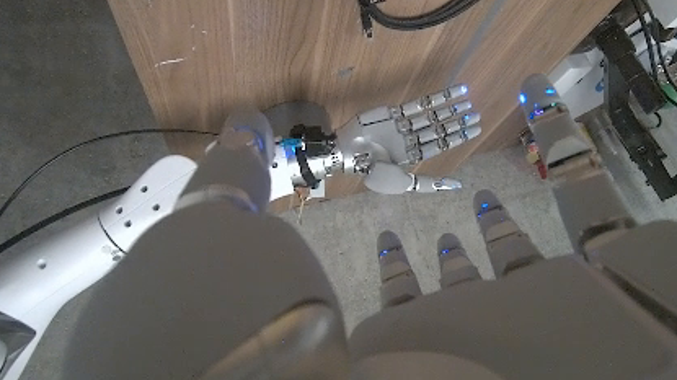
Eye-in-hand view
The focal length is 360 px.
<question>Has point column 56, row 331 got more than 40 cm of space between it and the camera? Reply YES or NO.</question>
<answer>YES.</answer>
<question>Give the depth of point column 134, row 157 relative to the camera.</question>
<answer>98.9 cm.</answer>
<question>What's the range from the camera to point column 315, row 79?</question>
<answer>53.7 cm.</answer>
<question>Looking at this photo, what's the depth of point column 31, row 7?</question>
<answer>111.4 cm.</answer>
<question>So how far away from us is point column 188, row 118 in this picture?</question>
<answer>53.6 cm.</answer>
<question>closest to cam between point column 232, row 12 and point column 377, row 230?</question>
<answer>Point column 232, row 12.</answer>
